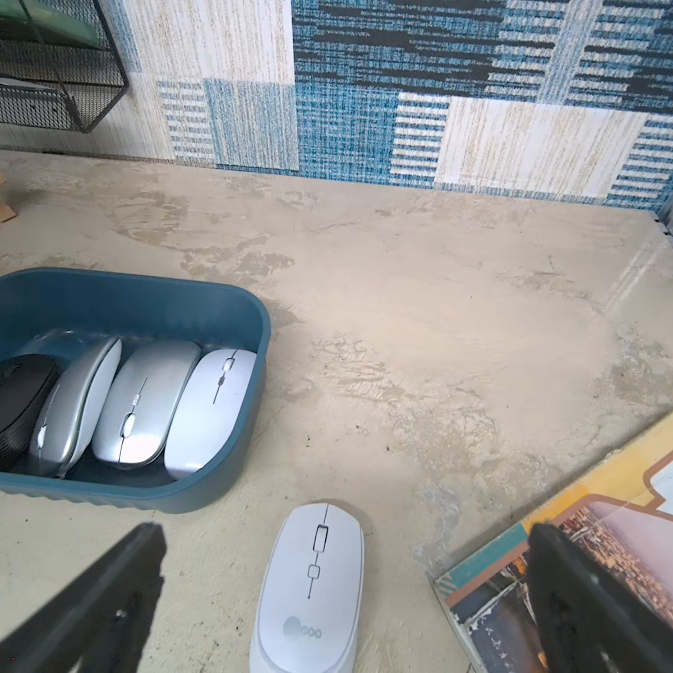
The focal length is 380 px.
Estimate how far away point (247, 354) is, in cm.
32.8
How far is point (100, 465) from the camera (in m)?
0.28
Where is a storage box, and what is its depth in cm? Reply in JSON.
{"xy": [47, 312], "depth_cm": 34.3}
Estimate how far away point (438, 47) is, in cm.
47.4
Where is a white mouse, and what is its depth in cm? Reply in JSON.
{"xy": [313, 585], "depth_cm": 21.7}
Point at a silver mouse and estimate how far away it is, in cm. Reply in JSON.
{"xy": [148, 384], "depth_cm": 29.6}
